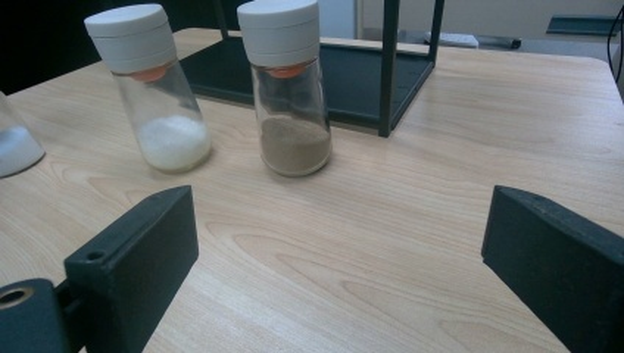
depth reading for the surface at (x=443, y=22) = 145.9 centimetres
deeper of the surface at (x=345, y=321) and the surface at (x=396, y=152) = the surface at (x=396, y=152)
the surface at (x=289, y=321) depth value = 20.1 centimetres
depth order the surface at (x=334, y=286) vs the surface at (x=364, y=127) - farther = the surface at (x=364, y=127)
the surface at (x=270, y=205) depth value = 28.4 centimetres
